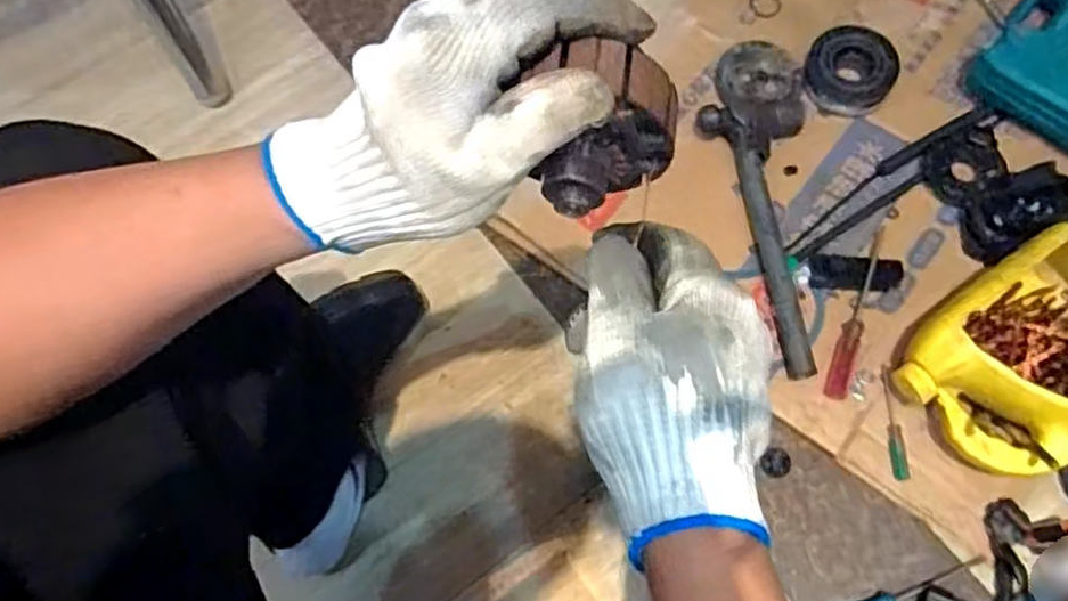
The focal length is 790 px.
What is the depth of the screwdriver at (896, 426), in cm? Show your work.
Edge pixels: (882, 373), (903, 483)
Real span across the line of sight ≈ 11.0 cm
Span in pixels = √((903 − 882)² + (483 − 373)²) = 112 px
Distance from the camera = focal length × real span / span in pixels = 790 × 11.0 / 112 = 77.6 cm
